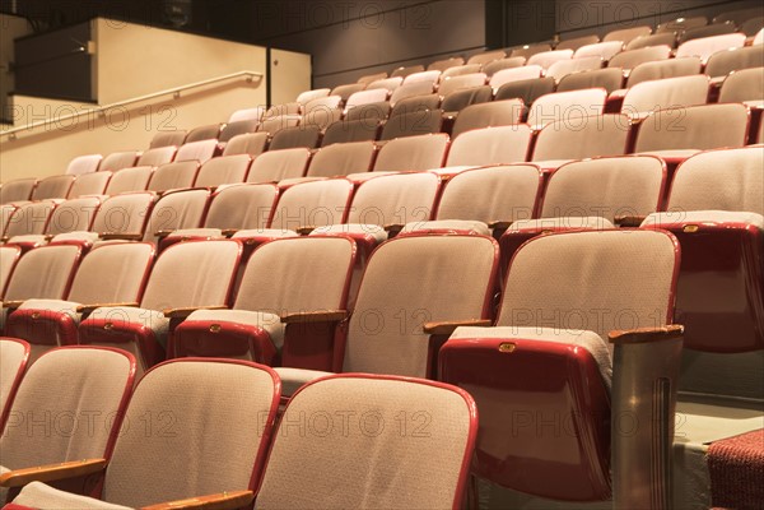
* **the spot at (557, 420) z-depth:** 10.8ft
* **real distance the cream upholstered seat cushion at (553, 337) to the beige fabric seat back at (592, 282):** 1.5ft
* **the beige fabric seat back at (592, 282) camera distance:** 12.4ft
* **the wooden armrest at (453, 325) vs the spot at (619, 431) farther:** The wooden armrest at (453, 325)
* **range to the cream upholstered seat cushion at (553, 337):** 11.0ft
* **true distance the wooden armrest at (453, 325) to the spot at (653, 170):** 4.2ft
* **the spot at (182, 375) distance from viewpoint:** 11.4ft
* **range the spot at (557, 420) to the spot at (182, 375):** 3.2ft
